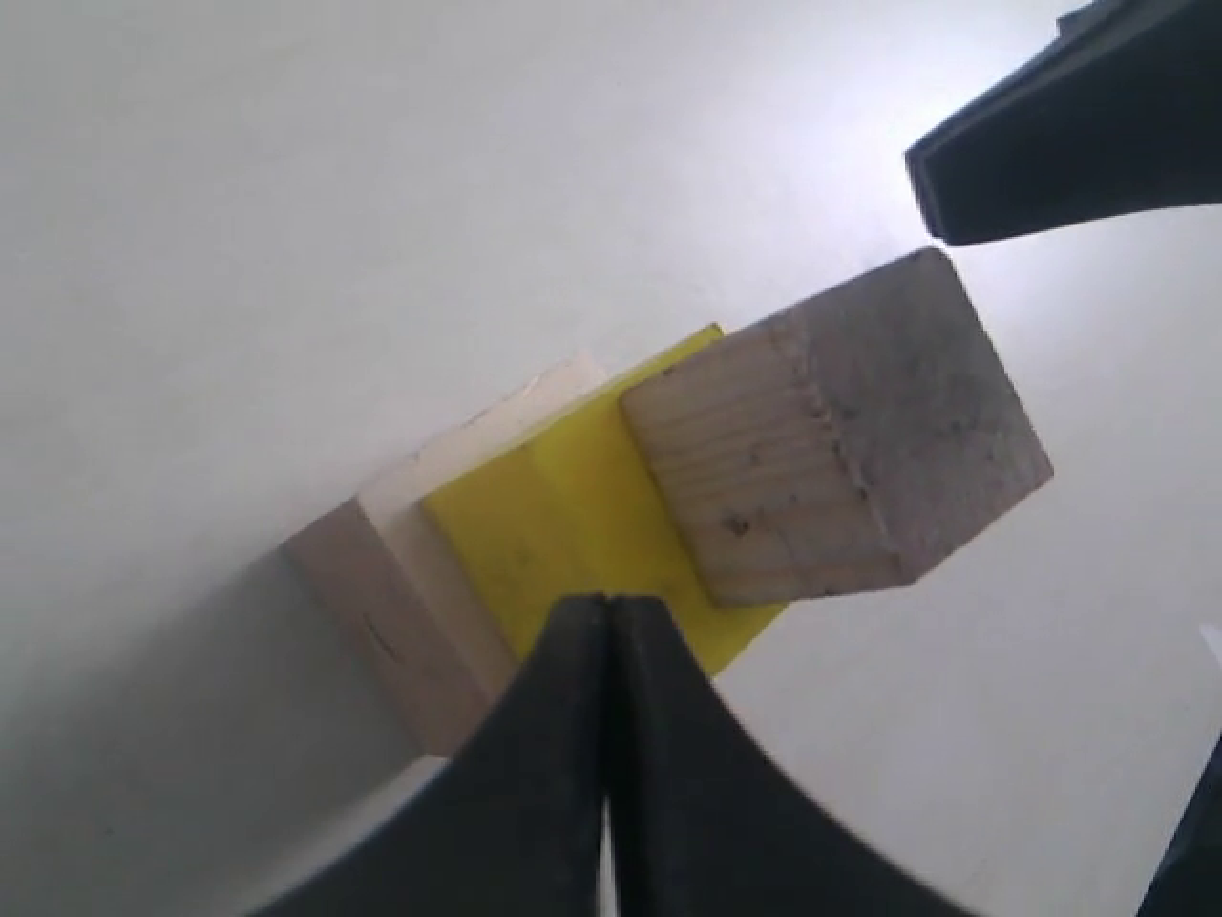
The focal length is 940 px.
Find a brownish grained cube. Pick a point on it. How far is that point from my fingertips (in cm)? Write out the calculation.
Where the fingertips would meet: pixel (620, 666), depth ≈ 12.0 cm
Brownish grained cube: pixel (850, 438), depth ≈ 15.0 cm
Forward = object depth − fingertip depth = 15.0 − 12.0 = 3.0 cm
Right of the fingertips ≈ 3.7 cm
Down from the fingertips ≈ -2.8 cm
Total distance = √(forward² + right² + down²) = √(3.0² + 3.7² + (-2.8)²) = 5.5 cm
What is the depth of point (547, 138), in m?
0.37
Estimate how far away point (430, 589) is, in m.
0.22
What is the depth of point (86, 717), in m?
0.25
